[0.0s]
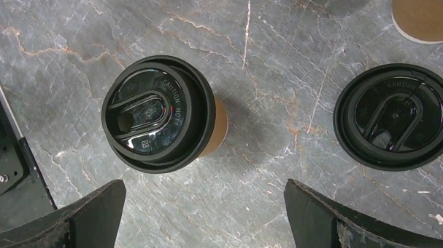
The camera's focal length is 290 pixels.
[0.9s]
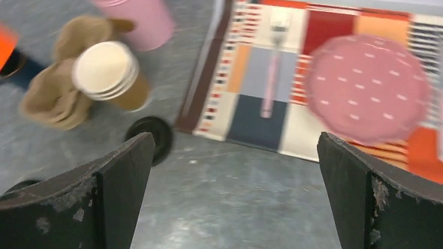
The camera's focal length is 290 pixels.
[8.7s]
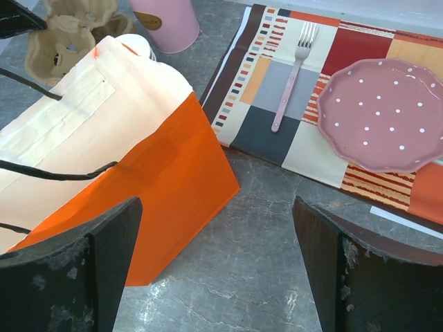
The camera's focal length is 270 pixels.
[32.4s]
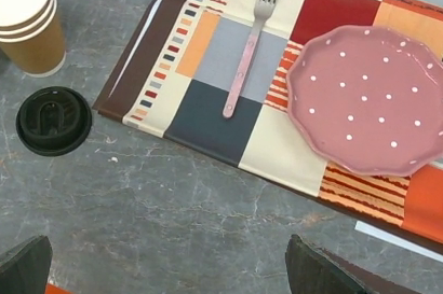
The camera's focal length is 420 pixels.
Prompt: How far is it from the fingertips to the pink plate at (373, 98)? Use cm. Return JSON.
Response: {"value_cm": 43.8}

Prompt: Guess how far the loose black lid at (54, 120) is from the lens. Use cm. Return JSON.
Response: {"value_cm": 49.1}

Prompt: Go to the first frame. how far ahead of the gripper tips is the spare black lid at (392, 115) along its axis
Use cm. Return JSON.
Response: {"value_cm": 8.3}

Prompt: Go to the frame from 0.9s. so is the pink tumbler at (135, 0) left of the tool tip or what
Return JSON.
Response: {"value": true}

